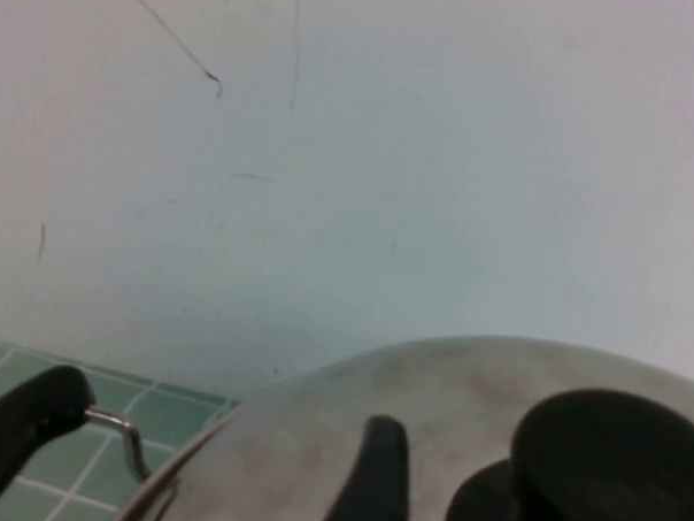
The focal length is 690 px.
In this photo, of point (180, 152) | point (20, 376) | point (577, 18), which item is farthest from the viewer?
point (20, 376)

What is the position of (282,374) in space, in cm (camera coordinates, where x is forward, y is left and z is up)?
(42.4, 4.0, -7.0)

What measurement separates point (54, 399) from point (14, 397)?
0.44 inches

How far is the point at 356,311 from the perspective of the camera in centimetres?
38.4

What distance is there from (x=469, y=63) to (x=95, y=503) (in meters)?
0.289

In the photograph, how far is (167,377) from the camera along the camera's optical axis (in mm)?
450

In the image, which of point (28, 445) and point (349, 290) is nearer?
point (28, 445)

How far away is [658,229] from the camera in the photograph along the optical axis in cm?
31.0

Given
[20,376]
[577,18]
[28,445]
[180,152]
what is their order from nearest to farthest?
1. [28,445]
2. [577,18]
3. [180,152]
4. [20,376]

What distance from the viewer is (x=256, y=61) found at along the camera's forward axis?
32.3cm

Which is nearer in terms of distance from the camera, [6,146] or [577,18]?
[577,18]

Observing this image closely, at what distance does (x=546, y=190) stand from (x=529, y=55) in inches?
2.37

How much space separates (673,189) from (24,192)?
0.343 m

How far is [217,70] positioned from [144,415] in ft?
0.709

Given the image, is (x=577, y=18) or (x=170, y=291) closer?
(x=577, y=18)

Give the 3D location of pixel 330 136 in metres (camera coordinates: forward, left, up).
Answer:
(0.332, 0.008, 0.059)

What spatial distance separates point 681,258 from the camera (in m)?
0.314

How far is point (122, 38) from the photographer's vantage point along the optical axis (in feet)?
1.107

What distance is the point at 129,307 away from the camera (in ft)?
1.416

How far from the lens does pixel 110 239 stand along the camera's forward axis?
40.7 cm

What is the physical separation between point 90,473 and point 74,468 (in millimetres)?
11

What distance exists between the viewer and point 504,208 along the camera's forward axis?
0.327m

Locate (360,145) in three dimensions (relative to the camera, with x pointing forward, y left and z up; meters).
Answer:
(0.331, -0.006, 0.054)
